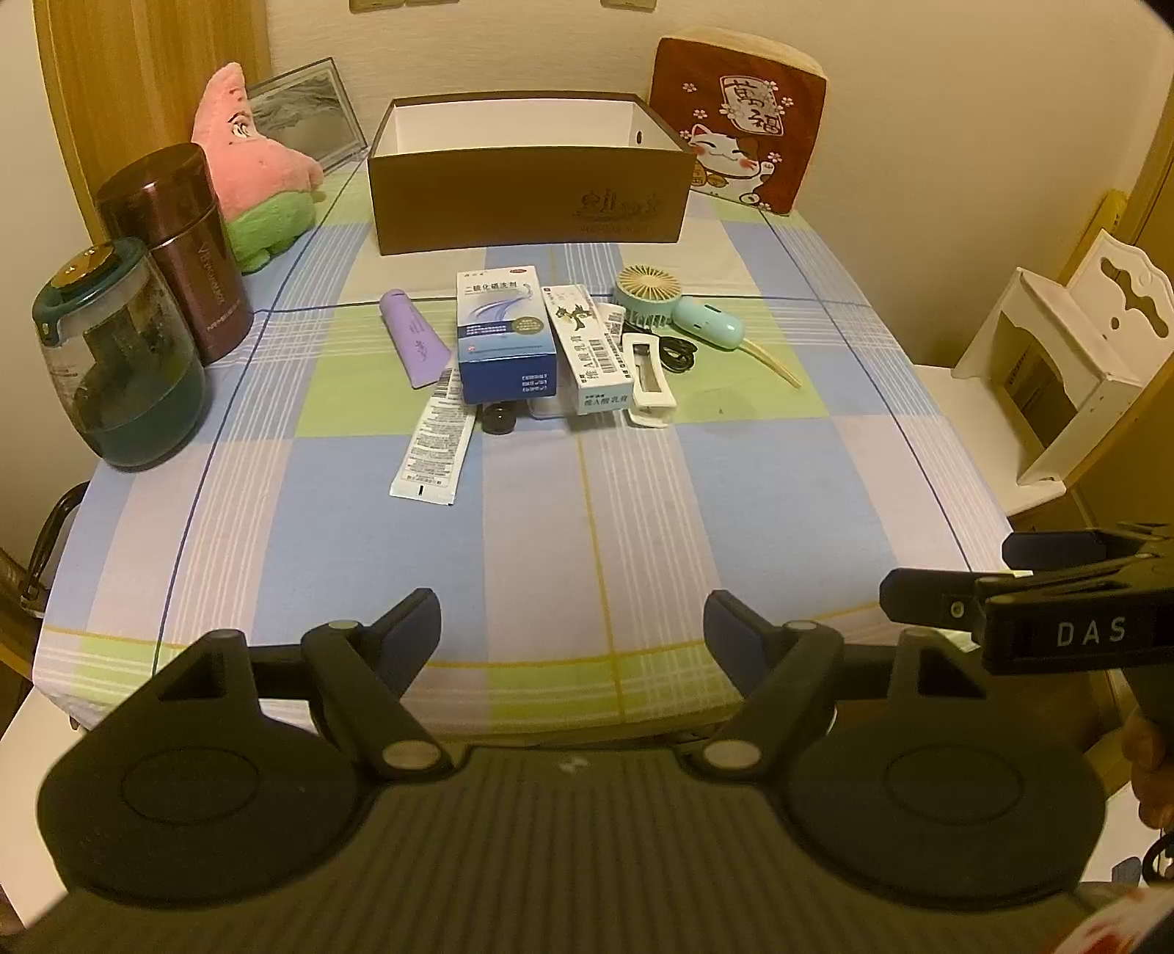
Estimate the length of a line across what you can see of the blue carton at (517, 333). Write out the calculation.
Physical size: about 6.4 cm
Edge pixels: (457, 339), (551, 330)
Size in pixels = sqrt((551 - 457)^2 + (339 - 330)^2) = 94 px
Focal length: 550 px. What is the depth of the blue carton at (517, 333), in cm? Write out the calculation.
Depth = focal length * physical size / size in pixels = 550 * 6.4 / 94 = 37.4 cm
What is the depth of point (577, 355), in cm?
37.9
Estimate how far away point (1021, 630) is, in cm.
10.1
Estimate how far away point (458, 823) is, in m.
0.049
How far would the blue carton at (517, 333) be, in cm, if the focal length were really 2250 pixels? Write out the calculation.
Depth = focal length * physical size / size in pixels = 2250 * 6.4 / 94 = 153.2 cm
